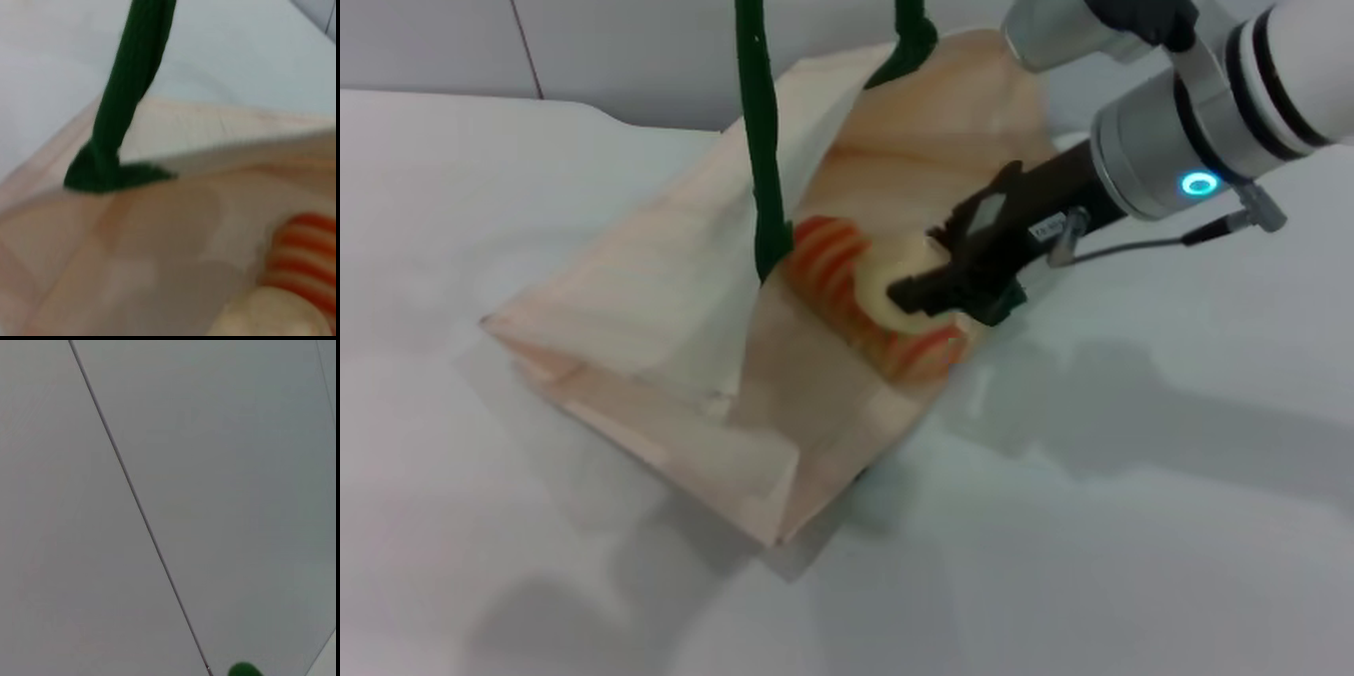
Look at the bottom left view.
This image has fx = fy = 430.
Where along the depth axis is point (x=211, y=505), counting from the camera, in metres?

about 0.481 m

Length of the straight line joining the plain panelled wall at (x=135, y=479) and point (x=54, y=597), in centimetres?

about 13.2 cm

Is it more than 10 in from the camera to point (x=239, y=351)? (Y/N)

Y

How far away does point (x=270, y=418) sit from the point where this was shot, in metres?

about 0.555 m

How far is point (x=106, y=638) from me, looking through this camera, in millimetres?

about 385 mm

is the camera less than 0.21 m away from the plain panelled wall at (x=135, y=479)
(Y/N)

N

